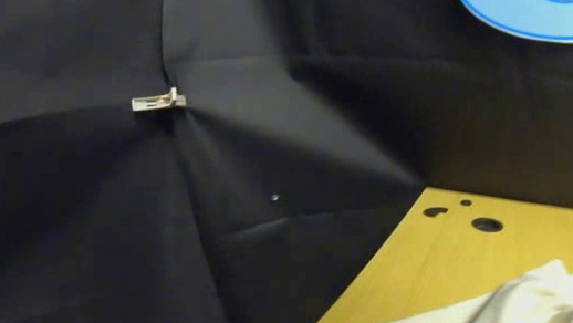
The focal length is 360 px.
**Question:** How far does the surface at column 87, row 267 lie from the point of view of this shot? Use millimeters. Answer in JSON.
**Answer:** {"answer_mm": 486}

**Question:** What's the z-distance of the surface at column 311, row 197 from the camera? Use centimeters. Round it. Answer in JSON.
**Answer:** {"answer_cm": 71}

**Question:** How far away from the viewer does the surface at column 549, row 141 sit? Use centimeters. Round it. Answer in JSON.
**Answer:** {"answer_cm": 49}

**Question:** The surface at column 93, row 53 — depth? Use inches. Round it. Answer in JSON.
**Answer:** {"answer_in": 19}

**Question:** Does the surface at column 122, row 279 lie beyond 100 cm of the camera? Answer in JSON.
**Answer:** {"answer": false}

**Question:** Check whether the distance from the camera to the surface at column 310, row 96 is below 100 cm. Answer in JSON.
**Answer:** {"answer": true}

